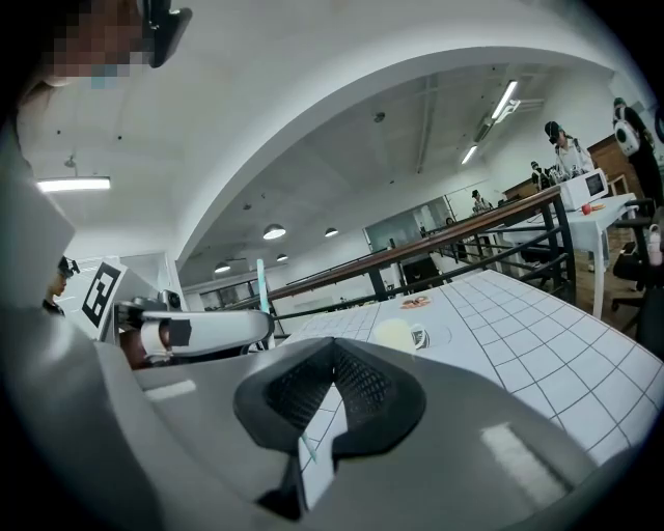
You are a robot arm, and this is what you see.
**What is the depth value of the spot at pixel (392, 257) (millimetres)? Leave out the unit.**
778

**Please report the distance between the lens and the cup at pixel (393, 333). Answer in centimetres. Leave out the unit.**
31.6

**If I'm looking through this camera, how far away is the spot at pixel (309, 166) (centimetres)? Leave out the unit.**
290.8

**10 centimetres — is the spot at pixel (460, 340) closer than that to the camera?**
No

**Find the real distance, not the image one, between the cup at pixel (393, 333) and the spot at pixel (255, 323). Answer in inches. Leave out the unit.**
12.1

